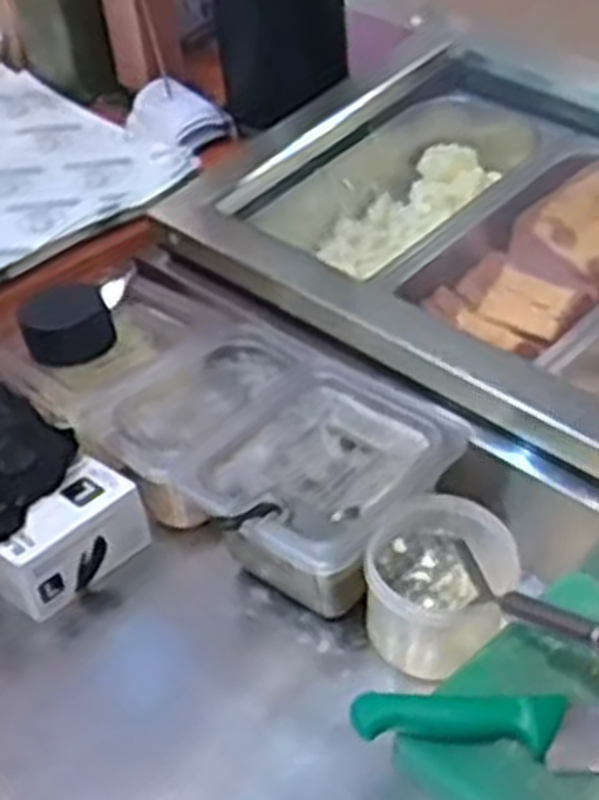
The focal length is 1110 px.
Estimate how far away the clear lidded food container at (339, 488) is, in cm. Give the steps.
Edges: (380, 380), (246, 572)
Real size ≈ 17.5 cm
Size in pixels = √((380 − 246)² + (572 − 380)²) = 234 px
Distance from the camera = focal length × real size / size in pixels = 1110 × 17.5 / 234 = 83.0 cm
